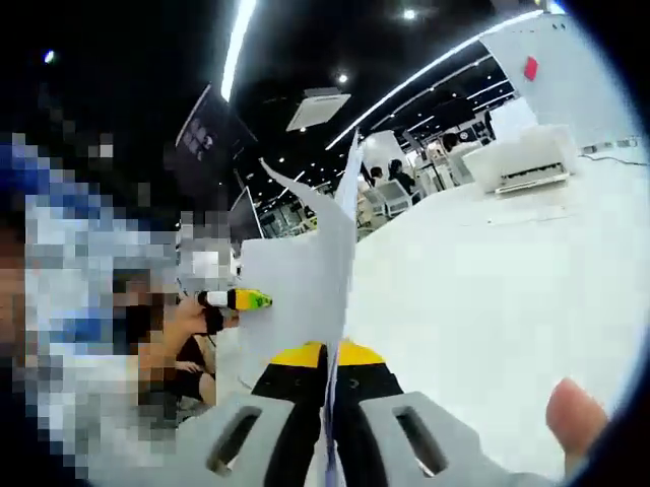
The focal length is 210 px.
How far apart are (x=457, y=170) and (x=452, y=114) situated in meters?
1.005

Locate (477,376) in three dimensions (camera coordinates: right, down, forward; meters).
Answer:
(0.123, 0.106, 0.116)

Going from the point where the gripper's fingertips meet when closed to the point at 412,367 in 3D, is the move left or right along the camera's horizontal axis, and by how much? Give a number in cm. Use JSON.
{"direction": "right", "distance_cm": 7.2}

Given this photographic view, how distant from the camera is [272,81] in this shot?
2.189 meters

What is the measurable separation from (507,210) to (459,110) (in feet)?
9.369

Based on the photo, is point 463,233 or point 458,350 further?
point 463,233

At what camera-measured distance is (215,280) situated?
29.1cm

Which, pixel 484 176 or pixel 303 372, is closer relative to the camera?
pixel 303 372

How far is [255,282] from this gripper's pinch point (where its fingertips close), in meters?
0.172

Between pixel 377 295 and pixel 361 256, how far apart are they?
280mm

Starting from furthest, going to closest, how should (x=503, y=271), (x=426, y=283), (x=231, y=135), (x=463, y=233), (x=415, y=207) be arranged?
(x=415, y=207) > (x=231, y=135) > (x=463, y=233) > (x=426, y=283) > (x=503, y=271)

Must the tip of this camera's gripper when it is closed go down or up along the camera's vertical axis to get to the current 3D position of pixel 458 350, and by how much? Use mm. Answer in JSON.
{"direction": "down", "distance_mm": 43}

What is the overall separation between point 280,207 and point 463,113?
4406 millimetres

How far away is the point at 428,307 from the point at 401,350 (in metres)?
0.076

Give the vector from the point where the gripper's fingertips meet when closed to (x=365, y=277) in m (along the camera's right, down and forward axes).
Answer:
(0.073, 0.012, 0.329)

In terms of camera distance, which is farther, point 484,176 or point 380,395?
point 484,176

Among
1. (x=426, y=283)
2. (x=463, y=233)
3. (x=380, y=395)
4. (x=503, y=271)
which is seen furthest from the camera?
(x=463, y=233)

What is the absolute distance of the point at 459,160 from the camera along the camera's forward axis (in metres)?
1.915

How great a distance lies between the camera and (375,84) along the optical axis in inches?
124.67

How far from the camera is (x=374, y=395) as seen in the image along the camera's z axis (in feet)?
0.201

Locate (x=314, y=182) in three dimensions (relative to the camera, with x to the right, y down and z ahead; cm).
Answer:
(-31.2, -168.3, 538.3)

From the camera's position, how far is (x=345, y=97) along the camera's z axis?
2.941 m

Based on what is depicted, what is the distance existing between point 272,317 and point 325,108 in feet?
12.204

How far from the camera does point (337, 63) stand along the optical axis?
7.474 ft

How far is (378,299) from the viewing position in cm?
33.8

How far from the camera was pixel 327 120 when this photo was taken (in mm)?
3571

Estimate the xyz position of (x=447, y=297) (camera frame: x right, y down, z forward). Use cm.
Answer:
(16.0, 6.7, 24.4)
